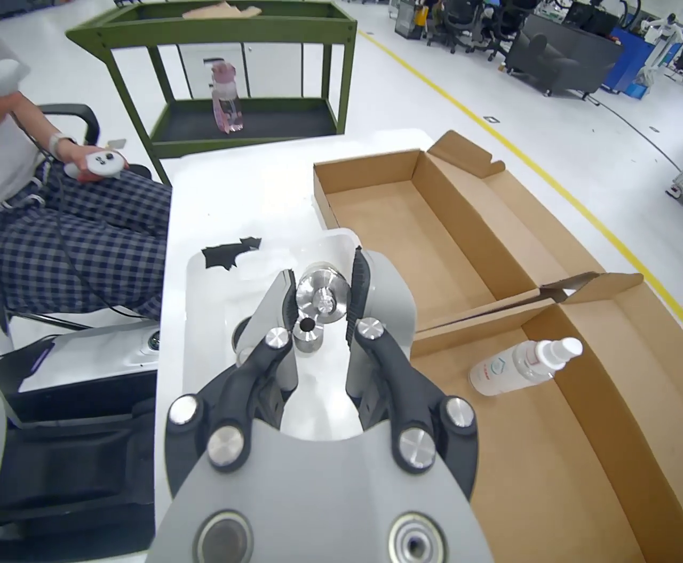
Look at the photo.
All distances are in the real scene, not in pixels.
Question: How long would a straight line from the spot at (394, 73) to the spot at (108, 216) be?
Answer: about 295.4 centimeters

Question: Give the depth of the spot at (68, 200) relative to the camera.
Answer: about 50.0 centimeters

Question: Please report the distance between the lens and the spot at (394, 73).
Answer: about 251.1 centimeters

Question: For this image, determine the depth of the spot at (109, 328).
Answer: about 57.5 centimeters

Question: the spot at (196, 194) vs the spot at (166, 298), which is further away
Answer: the spot at (196, 194)

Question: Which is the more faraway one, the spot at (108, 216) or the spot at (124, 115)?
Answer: the spot at (124, 115)

